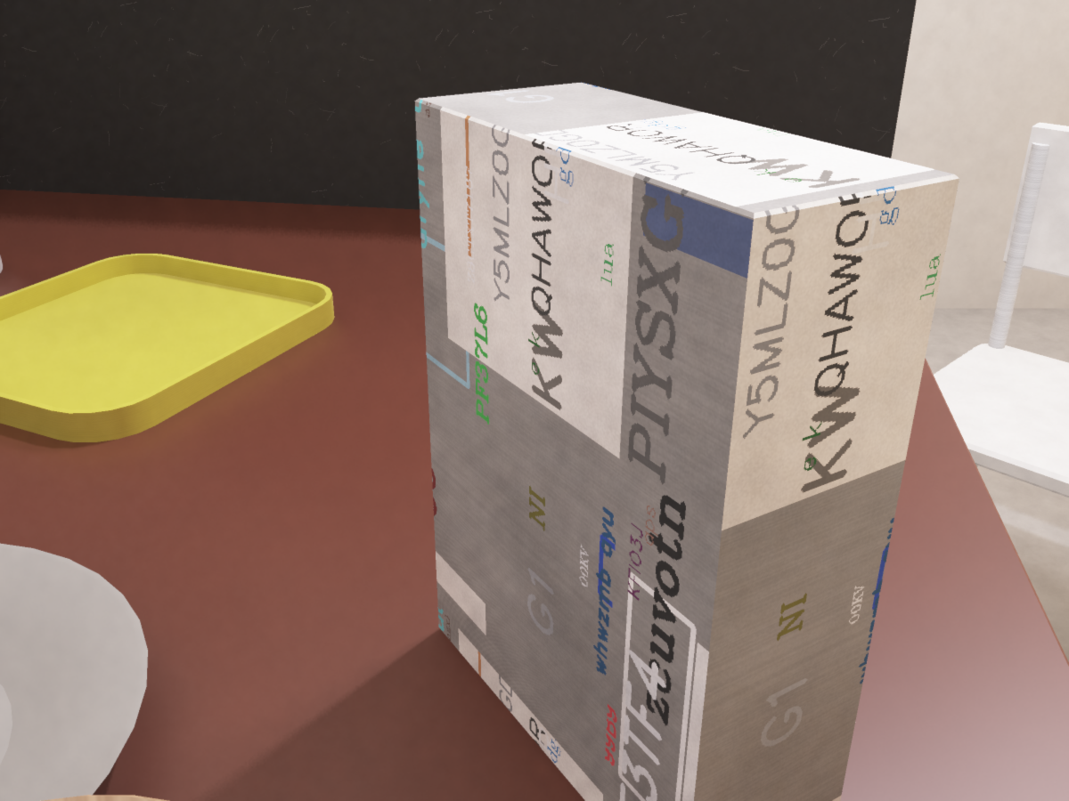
The straight-line distance between the box at pixel <669, 427> and the tray at pixel <142, 341> is 48.8 cm.
Relative to the camera, the tray at pixel <142, 341> sits at a depth of 63.3 cm.
The distance from the spot at pixel <251, 291> to the spot at pixel <820, 254> is 57.0 cm.
Of the spot at pixel <869, 505> and the spot at pixel <820, 254>, the lower depth value goes to the spot at pixel <820, 254>.
A string stretched from the spot at pixel <818, 740> to the spot at pixel <869, 505> would measure 7.6 cm.
From the lens, the box at pixel <669, 427> is about 23.1 cm away.
Measured from the camera, the spot at pixel <992, 417> is 157.1 cm away.
